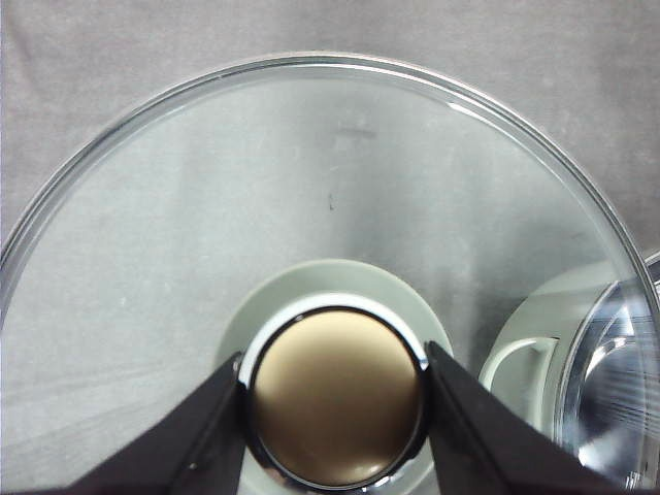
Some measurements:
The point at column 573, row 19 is 0.0 centimetres above the table.
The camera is 39.3 centimetres above the table.
